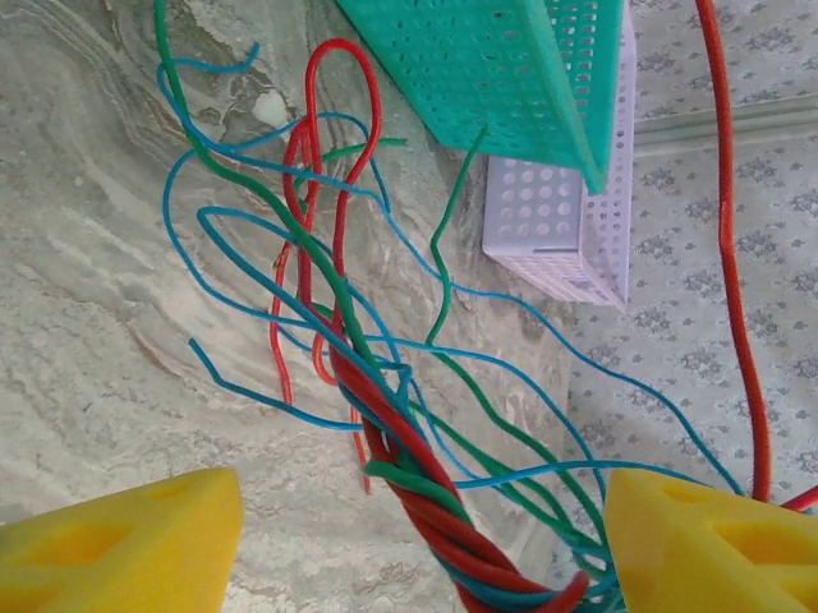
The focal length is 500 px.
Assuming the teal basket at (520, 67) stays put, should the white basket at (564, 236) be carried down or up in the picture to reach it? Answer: Up.
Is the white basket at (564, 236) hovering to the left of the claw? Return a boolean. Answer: False
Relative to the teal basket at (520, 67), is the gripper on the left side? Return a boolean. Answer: True
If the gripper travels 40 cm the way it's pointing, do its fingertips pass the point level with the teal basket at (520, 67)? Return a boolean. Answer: True
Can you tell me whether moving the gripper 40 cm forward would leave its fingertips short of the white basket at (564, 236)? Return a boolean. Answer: False
